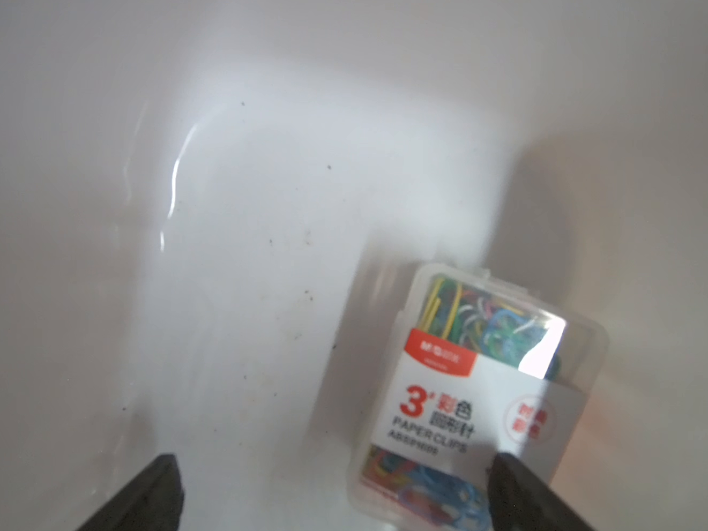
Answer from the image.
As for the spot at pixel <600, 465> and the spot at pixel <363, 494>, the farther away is the spot at pixel <600, 465>.
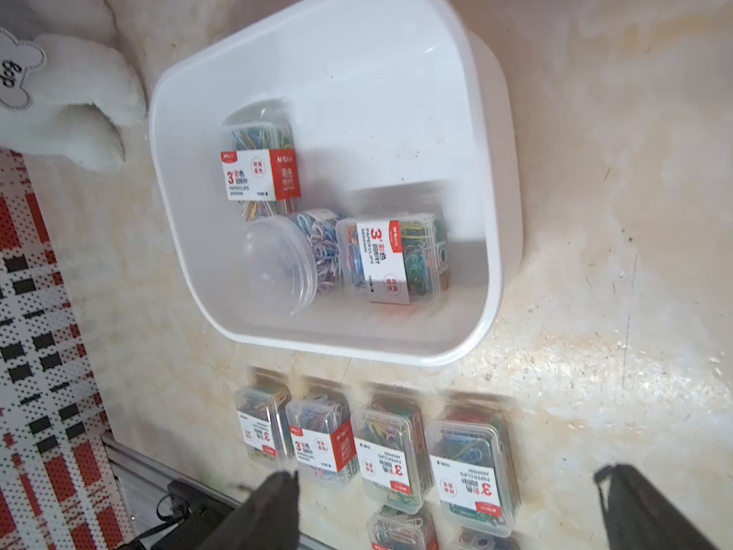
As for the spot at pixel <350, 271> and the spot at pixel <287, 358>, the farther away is the spot at pixel <287, 358>.
